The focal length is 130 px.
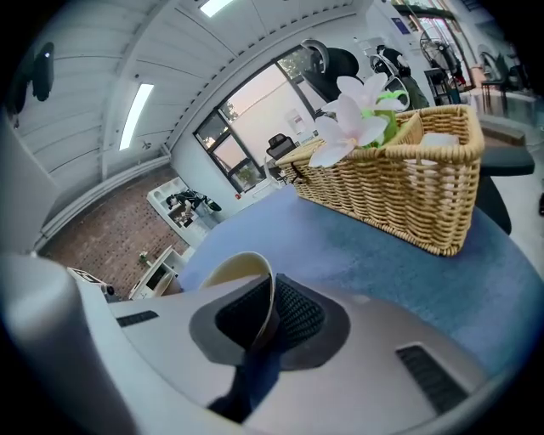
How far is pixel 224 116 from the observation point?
254.8 cm

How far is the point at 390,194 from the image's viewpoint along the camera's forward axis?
9.0 centimetres

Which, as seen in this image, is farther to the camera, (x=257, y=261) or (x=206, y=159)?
(x=206, y=159)

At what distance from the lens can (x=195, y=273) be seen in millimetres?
324

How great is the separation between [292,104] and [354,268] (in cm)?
318.4

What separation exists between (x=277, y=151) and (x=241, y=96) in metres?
1.789

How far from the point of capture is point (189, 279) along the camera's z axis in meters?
0.311

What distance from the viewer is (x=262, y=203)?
468 mm

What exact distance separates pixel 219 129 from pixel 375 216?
12.114 feet

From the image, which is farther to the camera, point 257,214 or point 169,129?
point 169,129

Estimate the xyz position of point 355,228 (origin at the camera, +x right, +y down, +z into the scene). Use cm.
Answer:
(10.4, 1.9, 14.9)

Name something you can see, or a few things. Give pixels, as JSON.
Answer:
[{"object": "basket", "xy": [399, 187]}]

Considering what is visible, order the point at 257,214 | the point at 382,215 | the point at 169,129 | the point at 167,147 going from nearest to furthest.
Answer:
the point at 382,215, the point at 257,214, the point at 169,129, the point at 167,147

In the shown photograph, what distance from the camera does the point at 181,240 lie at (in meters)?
2.775

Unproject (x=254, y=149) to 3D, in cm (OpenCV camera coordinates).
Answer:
(-50.0, -156.0, 292.8)

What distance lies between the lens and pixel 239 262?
0.483 feet

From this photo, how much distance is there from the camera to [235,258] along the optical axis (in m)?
0.148

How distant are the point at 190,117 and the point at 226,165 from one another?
59.65 inches
